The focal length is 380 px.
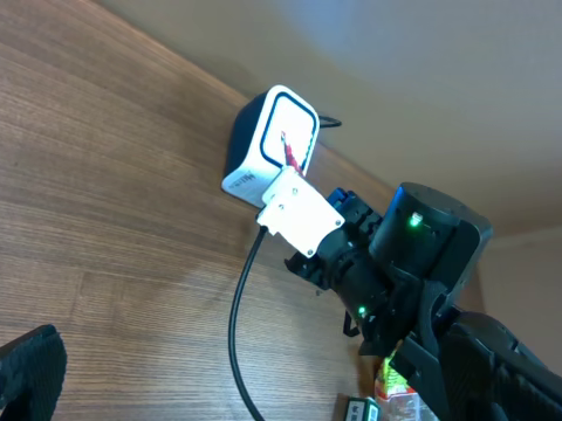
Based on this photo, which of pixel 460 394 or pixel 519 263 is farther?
pixel 519 263

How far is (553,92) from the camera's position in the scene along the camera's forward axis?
20.53 inches

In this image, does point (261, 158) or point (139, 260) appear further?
point (261, 158)

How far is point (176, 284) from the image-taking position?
0.373 meters

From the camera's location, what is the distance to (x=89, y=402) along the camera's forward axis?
0.289 metres

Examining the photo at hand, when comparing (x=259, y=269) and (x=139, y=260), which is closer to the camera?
(x=139, y=260)

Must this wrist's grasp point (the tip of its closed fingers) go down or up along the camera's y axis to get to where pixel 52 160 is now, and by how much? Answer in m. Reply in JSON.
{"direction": "up", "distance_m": 0.077}

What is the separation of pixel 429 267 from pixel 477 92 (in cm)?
35.4

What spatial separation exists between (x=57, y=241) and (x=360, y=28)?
0.382 metres

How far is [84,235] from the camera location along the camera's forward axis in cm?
32.1

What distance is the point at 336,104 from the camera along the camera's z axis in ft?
1.828

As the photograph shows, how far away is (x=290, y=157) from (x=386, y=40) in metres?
0.175

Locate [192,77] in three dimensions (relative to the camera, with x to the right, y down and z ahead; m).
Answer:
(-0.110, -0.165, 0.464)

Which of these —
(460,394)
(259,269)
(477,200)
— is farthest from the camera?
(477,200)

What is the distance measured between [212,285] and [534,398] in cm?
35.9

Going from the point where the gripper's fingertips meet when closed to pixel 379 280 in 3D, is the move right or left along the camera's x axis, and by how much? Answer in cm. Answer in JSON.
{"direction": "right", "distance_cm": 8.4}

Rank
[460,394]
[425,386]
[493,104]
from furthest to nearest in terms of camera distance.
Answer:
[493,104] > [425,386] > [460,394]

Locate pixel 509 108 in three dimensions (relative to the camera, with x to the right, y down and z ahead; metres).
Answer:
(0.319, -0.143, 0.551)

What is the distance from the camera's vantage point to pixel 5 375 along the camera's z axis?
7.0 cm

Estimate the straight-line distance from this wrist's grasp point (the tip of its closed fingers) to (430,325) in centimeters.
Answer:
21.4

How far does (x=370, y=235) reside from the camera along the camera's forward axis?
1.198 ft

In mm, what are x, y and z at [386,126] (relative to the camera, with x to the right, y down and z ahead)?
(163, -130, 601)

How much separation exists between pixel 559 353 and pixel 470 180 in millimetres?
436

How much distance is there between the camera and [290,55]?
1.548 feet

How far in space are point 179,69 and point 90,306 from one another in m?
0.293

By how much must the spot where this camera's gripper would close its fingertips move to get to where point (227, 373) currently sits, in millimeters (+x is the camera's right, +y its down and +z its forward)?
(-48, 134, 292)

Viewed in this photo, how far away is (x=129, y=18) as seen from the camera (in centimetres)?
41.8
